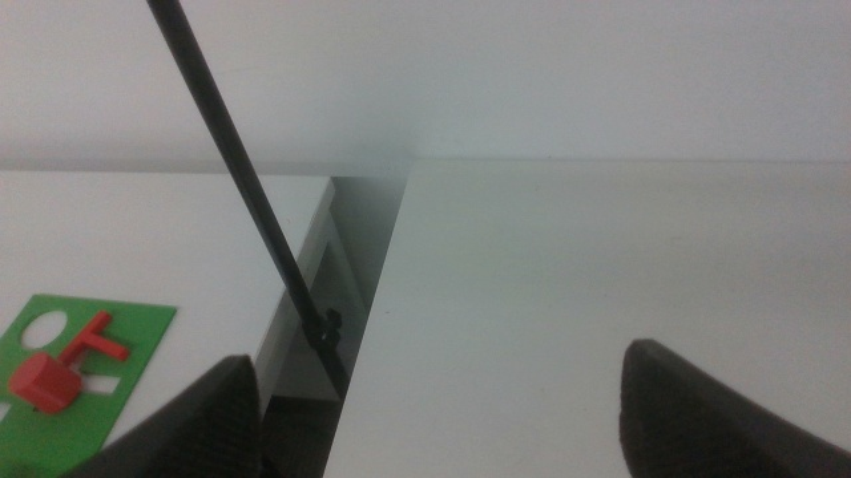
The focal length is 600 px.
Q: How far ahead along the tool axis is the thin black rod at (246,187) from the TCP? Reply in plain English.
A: The approach depth from the fingertips to the thin black rod at (246,187) is about 38 centimeters.
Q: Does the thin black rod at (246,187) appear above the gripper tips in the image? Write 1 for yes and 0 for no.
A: 1.
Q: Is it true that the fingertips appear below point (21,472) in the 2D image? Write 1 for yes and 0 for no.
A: 0.
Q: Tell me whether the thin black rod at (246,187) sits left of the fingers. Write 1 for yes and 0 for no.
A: 1
